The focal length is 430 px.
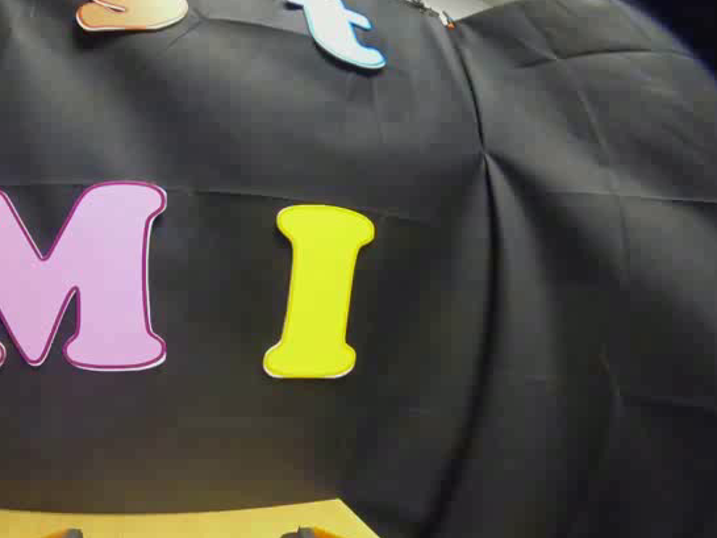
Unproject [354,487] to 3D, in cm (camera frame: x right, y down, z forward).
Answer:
(2.4, 49.9, 77.4)

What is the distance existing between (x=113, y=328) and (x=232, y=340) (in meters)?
0.186

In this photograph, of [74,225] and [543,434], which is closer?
[74,225]

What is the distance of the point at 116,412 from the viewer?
51.3cm

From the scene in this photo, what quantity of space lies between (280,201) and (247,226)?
76mm

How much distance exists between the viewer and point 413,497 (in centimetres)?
79.9

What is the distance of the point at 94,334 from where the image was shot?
497 millimetres

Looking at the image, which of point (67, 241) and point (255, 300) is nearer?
point (67, 241)

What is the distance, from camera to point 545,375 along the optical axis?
82.1 centimetres

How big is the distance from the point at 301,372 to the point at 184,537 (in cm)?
37.8

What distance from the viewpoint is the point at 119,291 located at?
522mm

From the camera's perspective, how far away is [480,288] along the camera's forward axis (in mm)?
909

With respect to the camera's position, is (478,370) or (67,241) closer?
(67,241)

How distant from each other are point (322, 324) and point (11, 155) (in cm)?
58.0

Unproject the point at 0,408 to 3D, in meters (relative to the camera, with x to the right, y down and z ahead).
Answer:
(-0.503, 0.215, 0.409)

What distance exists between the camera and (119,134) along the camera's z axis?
0.536 metres

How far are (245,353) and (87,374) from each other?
0.251 metres

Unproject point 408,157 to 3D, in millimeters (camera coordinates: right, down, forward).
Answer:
(117, -256, 841)

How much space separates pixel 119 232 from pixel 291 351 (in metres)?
0.347

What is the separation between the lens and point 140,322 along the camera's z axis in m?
0.538

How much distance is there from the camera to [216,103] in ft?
2.036
